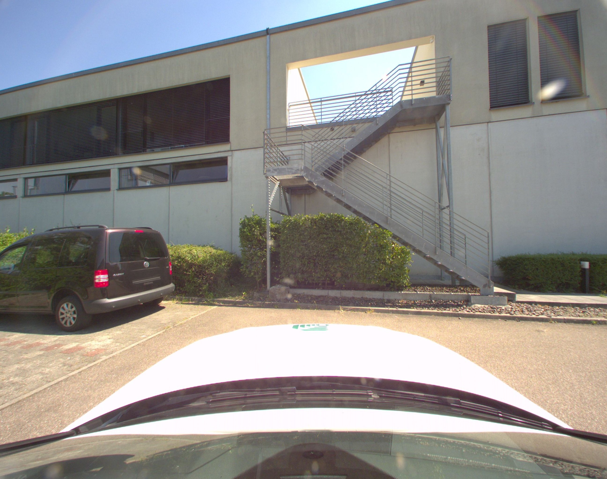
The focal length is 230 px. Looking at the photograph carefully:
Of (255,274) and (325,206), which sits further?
(325,206)

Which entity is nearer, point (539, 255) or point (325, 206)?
point (539, 255)

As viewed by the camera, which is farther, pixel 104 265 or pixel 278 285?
pixel 278 285

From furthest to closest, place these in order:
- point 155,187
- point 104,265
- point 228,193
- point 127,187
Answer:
1. point 127,187
2. point 155,187
3. point 228,193
4. point 104,265

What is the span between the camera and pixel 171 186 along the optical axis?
9.38m

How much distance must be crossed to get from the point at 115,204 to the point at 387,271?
11532mm

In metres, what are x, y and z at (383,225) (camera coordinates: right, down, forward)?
(1.80, -0.29, 5.37)

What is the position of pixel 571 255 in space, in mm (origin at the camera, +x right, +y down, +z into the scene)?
(6347, 425, 5454)

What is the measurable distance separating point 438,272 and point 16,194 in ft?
71.4

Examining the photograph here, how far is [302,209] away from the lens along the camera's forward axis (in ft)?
26.6

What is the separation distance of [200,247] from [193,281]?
1419 millimetres

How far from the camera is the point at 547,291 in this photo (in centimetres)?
538

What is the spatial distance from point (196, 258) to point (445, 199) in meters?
7.56

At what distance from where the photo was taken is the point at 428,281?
6.59 m

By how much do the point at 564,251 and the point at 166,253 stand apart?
34.2 ft

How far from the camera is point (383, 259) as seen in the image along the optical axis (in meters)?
5.54

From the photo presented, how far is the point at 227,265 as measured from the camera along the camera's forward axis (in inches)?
264

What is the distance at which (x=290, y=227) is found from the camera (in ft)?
19.2

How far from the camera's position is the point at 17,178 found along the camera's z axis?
1141 cm

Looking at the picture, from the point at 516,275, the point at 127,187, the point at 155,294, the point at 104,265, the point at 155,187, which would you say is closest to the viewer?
the point at 104,265

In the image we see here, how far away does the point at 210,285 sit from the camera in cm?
603

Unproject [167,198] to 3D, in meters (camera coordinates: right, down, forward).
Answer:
(-5.80, -1.61, 9.40)

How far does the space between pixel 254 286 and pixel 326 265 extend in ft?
7.24
